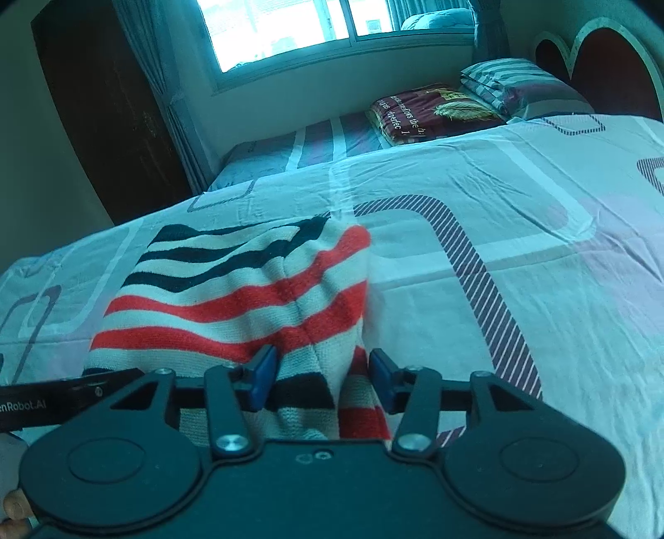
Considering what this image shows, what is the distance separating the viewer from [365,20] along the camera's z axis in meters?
1.399

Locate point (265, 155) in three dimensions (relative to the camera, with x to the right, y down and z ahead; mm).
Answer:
(-313, -645, 1466)

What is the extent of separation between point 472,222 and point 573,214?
108 mm

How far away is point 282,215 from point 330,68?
5.336ft

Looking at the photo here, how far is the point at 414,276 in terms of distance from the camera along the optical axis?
0.223m

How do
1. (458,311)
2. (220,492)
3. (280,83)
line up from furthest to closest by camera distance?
1. (280,83)
2. (458,311)
3. (220,492)

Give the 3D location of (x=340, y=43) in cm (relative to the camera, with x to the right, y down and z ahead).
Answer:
(8.0, -138.9, 140.8)

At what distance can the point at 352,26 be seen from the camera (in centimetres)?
135.2

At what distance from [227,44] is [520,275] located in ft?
6.801

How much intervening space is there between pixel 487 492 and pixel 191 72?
6.768 ft

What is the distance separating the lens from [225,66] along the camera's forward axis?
60.14 inches

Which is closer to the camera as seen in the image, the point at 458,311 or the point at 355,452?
the point at 355,452

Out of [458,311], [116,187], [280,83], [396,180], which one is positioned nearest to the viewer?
[458,311]

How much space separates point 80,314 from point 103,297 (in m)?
0.042

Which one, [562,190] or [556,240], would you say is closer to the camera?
[556,240]

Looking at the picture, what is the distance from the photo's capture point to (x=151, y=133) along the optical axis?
1.635m

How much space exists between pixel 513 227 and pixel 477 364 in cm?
14.3

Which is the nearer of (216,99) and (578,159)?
(578,159)

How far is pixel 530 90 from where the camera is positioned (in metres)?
0.890

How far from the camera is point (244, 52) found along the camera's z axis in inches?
58.65

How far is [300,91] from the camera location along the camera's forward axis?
5.135ft

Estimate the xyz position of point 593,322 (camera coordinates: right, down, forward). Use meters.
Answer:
(0.177, 0.027, 0.149)

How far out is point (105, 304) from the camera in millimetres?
309
